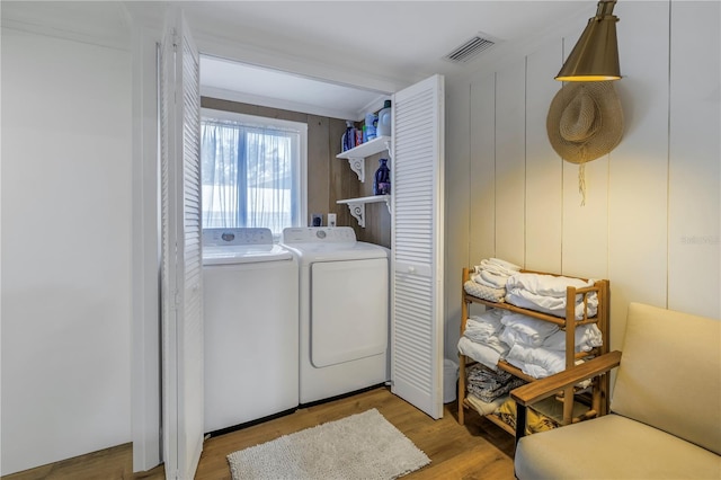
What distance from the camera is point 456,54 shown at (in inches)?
81.0

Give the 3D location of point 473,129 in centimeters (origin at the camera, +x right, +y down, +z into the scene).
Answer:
(75, -74, 230)

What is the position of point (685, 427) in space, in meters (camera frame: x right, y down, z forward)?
(1.12, 0.64, 1.18)

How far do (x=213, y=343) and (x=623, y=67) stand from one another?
240cm

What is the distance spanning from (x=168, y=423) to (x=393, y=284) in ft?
4.80

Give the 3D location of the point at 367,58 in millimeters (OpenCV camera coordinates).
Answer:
(45, -1112, 2105)

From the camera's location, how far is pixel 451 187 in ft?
8.20

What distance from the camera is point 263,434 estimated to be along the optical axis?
1939 mm

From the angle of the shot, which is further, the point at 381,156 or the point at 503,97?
the point at 381,156

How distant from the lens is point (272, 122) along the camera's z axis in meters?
2.82

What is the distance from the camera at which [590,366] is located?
1411 mm

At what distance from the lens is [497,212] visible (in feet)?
6.97

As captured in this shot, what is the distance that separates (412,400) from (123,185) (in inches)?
82.6

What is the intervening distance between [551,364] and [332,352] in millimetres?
1257

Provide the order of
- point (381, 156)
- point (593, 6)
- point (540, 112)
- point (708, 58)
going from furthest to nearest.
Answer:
point (381, 156) → point (540, 112) → point (593, 6) → point (708, 58)

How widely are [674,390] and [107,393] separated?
2513mm

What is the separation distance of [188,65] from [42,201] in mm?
974

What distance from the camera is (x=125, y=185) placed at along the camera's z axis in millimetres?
1788

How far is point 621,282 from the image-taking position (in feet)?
5.08

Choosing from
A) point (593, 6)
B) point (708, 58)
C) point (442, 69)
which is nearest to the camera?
point (708, 58)

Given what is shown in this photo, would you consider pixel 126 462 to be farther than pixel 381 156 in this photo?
No

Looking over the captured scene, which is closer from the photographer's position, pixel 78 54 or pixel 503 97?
pixel 78 54

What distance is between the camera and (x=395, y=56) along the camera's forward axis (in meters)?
2.09
